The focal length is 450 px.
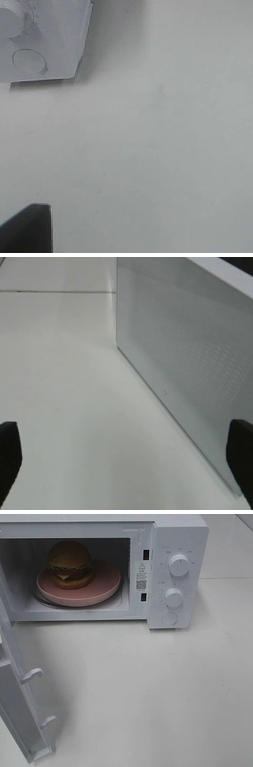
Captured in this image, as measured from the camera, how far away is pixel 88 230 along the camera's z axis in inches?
15.82

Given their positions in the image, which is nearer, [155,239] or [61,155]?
[155,239]

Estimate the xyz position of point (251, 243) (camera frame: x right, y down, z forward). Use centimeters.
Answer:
(10.2, 9.6, 35.9)

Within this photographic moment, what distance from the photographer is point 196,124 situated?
0.457 metres

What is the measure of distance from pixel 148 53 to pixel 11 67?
0.517 ft

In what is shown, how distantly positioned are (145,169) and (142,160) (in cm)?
1.1

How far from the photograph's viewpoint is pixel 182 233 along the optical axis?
38.1 cm

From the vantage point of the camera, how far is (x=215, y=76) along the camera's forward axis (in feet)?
1.642

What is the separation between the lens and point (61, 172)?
0.450m

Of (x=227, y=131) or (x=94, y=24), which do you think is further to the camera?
(x=94, y=24)

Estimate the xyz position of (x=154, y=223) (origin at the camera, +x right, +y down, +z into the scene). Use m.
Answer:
(0.024, 0.085, 0.392)

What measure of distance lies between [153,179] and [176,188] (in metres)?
0.025

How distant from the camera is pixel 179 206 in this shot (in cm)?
39.7

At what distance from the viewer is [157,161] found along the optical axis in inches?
17.20

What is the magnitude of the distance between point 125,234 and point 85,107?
0.170m

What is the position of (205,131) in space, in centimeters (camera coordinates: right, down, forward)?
(8.0, 0.5, 45.0)

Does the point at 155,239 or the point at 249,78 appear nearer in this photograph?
the point at 155,239

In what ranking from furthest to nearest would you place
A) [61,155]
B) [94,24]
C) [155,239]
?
[94,24] → [61,155] → [155,239]

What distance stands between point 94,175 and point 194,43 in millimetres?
217

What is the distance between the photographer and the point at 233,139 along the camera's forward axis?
43.5cm

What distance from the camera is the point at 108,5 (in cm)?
63.7

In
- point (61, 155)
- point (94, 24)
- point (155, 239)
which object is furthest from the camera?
point (94, 24)
